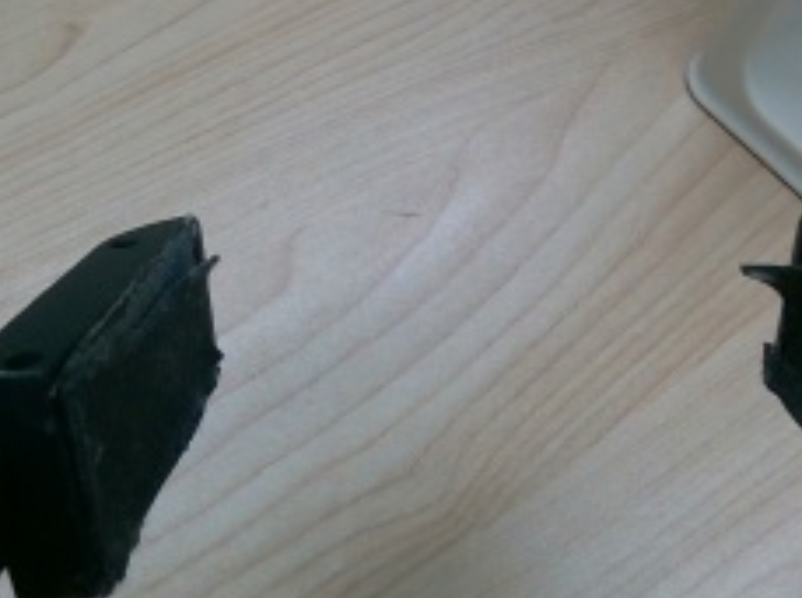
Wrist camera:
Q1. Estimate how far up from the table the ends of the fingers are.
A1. 76 millimeters

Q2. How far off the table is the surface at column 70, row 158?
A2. 0 millimeters

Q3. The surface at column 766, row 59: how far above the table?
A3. 19 millimeters

